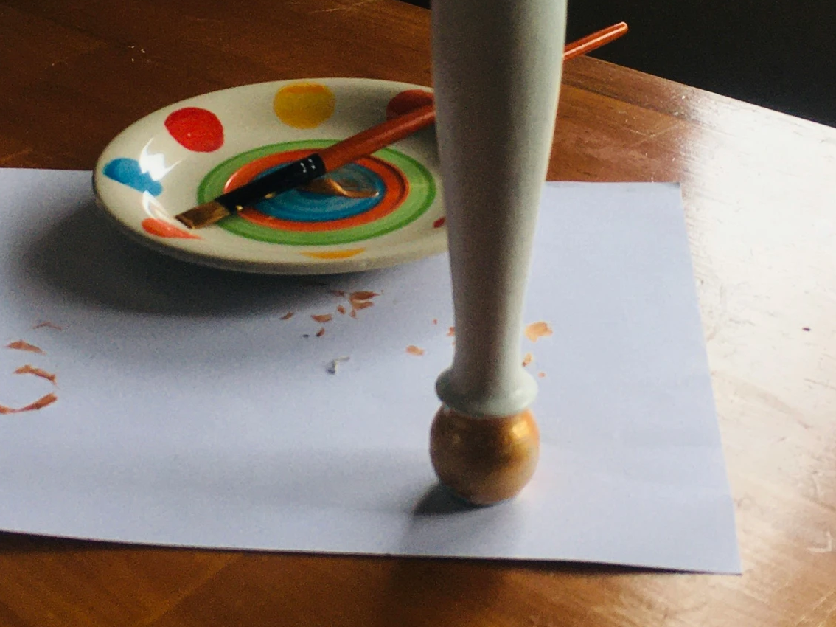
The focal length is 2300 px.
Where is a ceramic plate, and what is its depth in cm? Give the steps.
Position in the image: (261, 143)
Endpoints: (93, 170), (441, 186)
Size in the image = sqrt((441 - 93)^2 + (186 - 170)^2) = 348 px
Real size: about 13.6 cm
Depth = focal length * real size / size in the image = 2300 * 13.6 / 348 = 89.9 cm
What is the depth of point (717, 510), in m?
0.741
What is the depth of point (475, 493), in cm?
74.1
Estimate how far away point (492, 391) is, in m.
0.732
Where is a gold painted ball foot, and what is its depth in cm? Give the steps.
Position in the image: (485, 454)
Endpoints: (431, 451), (537, 458)
Size in the image = sqrt((537 - 431)^2 + (458 - 451)^2) = 106 px
Real size: about 3.4 cm
Depth = focal length * real size / size in the image = 2300 * 3.4 / 106 = 73.8 cm
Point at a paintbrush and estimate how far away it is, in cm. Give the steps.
Position in the image: (346, 152)
Endpoints: (182, 225), (627, 27)
Size in the image = sqrt((627 - 182)^2 + (225 - 27)^2) = 487 px
Real size: about 18.7 cm
Depth = focal length * real size / size in the image = 2300 * 18.7 / 487 = 88.3 cm
